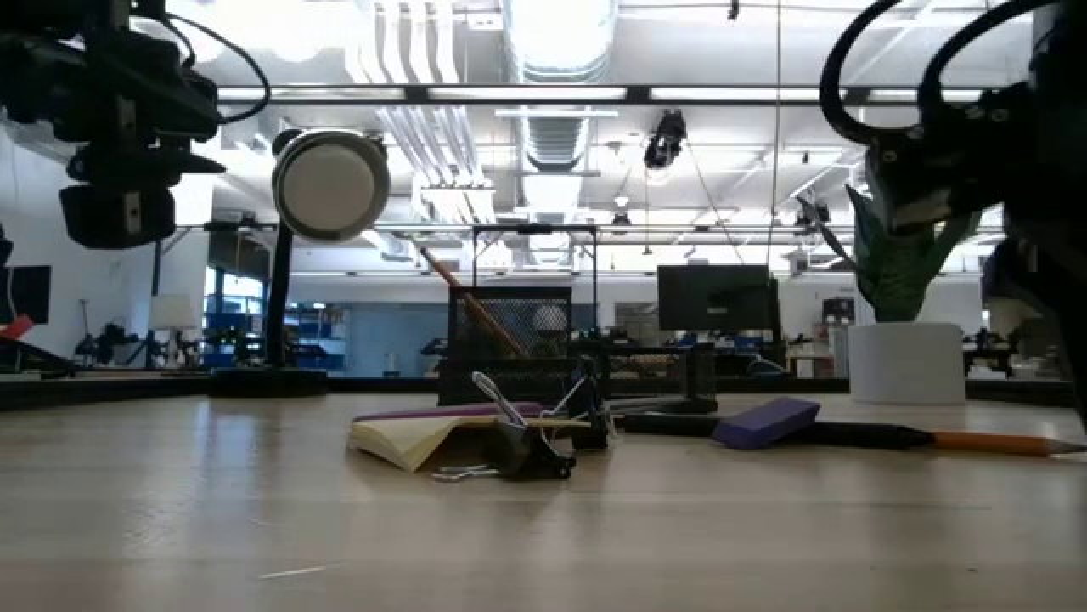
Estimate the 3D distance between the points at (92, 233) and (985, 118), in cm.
49.2
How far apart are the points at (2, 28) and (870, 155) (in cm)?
52.9
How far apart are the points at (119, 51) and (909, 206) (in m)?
0.44
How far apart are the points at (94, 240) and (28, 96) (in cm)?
9.6
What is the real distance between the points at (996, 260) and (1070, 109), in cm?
8.9
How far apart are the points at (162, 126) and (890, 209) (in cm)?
47.4
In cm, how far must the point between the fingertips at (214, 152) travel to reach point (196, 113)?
2.4
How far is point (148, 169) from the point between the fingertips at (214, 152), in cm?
4.3
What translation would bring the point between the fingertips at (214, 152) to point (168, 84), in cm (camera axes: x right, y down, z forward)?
-3.3, -4.5, 0.6
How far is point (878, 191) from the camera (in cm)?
23.1
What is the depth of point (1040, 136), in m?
0.20
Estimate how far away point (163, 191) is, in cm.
41.3
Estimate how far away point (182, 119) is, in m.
0.34
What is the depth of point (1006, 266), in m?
0.26
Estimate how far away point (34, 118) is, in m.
0.37
